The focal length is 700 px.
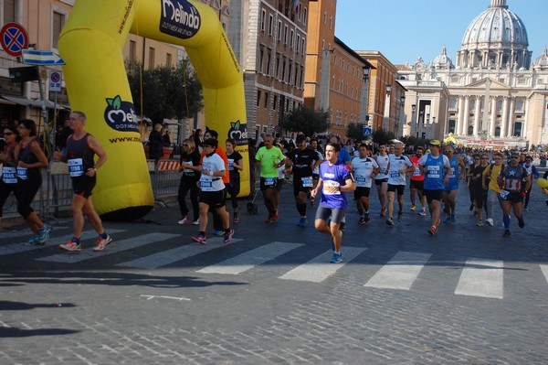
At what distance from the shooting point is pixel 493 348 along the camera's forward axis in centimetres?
561

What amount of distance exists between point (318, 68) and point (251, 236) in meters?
57.5

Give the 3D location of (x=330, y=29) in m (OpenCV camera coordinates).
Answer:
(5.68, -15.43, 70.69)

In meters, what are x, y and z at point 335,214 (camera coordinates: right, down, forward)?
(0.84, 0.44, 9.55)

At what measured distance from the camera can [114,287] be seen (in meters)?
7.08

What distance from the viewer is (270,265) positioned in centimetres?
891

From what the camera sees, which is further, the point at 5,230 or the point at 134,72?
the point at 134,72

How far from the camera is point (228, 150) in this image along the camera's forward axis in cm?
1371

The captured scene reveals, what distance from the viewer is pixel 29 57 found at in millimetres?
12289

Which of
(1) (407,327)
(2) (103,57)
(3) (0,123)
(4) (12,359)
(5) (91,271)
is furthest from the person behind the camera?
(3) (0,123)

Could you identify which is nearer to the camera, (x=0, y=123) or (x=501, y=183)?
(x=501, y=183)

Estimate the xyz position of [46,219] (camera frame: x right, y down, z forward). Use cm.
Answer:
(-389, 62, 1192)

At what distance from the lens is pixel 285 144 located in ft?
97.7

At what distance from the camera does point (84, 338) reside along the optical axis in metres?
5.26

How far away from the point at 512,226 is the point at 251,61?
33729 mm

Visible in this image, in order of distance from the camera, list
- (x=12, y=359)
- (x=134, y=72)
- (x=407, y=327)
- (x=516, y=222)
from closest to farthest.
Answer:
1. (x=12, y=359)
2. (x=407, y=327)
3. (x=516, y=222)
4. (x=134, y=72)

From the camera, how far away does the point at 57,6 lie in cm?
2683

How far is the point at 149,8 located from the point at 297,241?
5.77m

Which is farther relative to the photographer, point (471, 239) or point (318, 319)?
point (471, 239)

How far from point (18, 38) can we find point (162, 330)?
9241 mm

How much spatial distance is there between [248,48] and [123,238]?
126 feet

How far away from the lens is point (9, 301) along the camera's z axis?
631 cm

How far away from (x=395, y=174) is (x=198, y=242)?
6.76 metres
